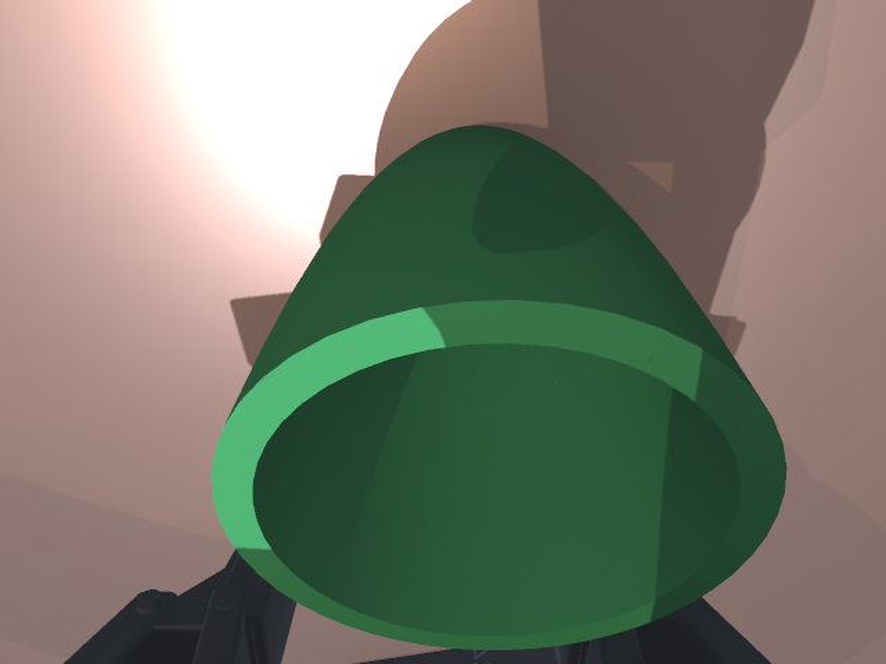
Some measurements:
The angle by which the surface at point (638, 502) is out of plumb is 2 deg.
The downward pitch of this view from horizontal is 53 deg.
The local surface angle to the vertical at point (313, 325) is 1 deg.
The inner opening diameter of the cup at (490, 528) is 2.2 inches.
